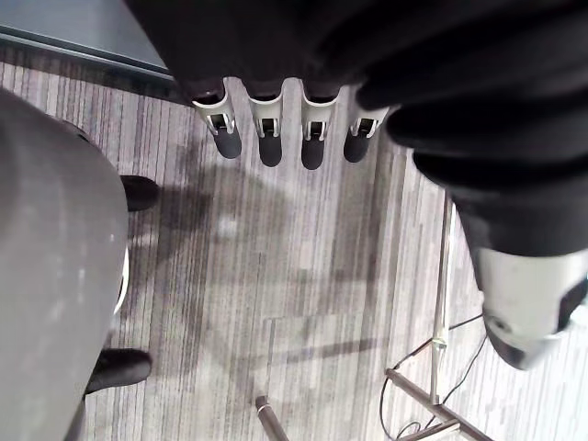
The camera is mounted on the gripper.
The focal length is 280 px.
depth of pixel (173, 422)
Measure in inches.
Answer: 23.5
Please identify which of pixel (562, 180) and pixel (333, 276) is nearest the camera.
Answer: pixel (562, 180)
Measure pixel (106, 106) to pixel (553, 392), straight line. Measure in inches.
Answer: 76.0
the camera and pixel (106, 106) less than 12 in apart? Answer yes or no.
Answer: no
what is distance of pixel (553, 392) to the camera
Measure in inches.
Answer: 49.8
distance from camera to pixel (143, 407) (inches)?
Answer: 22.4
